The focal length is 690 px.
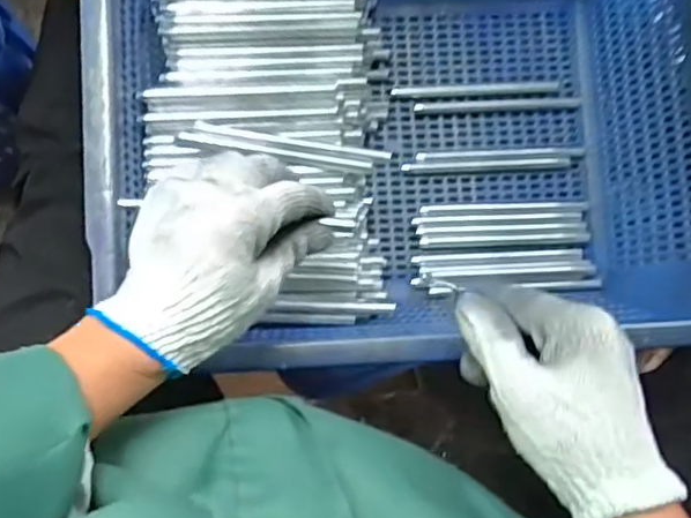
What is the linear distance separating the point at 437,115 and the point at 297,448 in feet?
1.142

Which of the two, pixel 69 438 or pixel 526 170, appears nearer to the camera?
pixel 69 438

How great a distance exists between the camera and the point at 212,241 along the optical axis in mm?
361

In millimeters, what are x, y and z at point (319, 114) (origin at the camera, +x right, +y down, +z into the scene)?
(-20, -110, 524)

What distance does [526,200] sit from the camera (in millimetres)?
603

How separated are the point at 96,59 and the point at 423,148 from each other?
0.903 feet

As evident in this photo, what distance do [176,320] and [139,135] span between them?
0.198 m

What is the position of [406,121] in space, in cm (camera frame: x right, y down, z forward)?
(5.3, -12.0, 60.4)

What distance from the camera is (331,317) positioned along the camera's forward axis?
0.506m

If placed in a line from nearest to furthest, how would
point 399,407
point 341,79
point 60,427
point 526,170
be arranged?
point 60,427 < point 341,79 < point 526,170 < point 399,407

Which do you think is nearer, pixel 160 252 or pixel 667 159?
pixel 160 252

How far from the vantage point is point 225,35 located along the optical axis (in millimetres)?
530

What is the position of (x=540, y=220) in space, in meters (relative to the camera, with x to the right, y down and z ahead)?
(0.171, -0.033, 0.605)

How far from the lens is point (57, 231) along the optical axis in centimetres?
48.3

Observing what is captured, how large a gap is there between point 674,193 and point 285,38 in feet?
1.051

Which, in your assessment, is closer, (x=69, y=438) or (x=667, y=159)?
(x=69, y=438)

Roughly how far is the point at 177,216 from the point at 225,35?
21.6 cm

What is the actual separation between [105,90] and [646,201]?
1.371 feet

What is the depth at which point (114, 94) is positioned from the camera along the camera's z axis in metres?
0.472

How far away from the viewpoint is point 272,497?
341 millimetres

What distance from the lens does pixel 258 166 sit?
0.397m

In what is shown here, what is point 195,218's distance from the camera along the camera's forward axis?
0.368 meters

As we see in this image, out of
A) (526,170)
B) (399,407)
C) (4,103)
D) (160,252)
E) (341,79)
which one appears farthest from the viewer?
(399,407)
